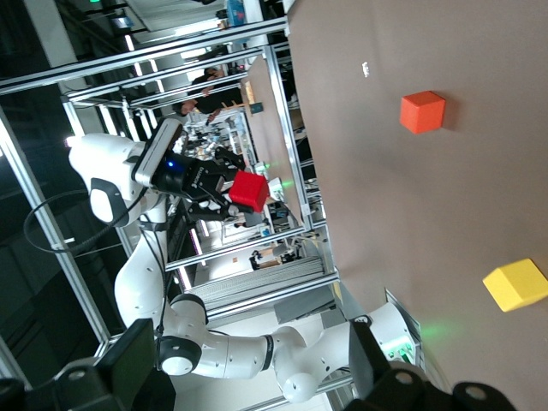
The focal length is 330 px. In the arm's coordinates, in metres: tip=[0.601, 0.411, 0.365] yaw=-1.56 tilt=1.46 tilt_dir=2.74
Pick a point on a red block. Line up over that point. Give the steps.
Red block: at (255, 196)
Spot straight below the gripper: right of the image
Error right in the image ≈ -0.181 m
Error up in the image ≈ -0.320 m
Image right, in the arm's axes = (cos(yaw), sin(yaw)) = (cos(-1.56), sin(-1.56)) = (0.011, -1.000)
Image up, in the arm's axes = (-sin(yaw), cos(yaw)) = (1.000, 0.011)
Move = error right * image right + error up * image up = -0.181 * (0.011, -1.000) + (-0.320) * (1.000, 0.011) = (-0.322, 0.177) m
Goal = tip + move = (0.601, 0.411) + (-0.322, 0.177) = (0.279, 0.588) m
Length of the move = sqrt((-0.322)^2 + 0.177^2) = 0.367 m
Lined up before the move (within 0.02 m)? 0.367 >= 0.02, so no
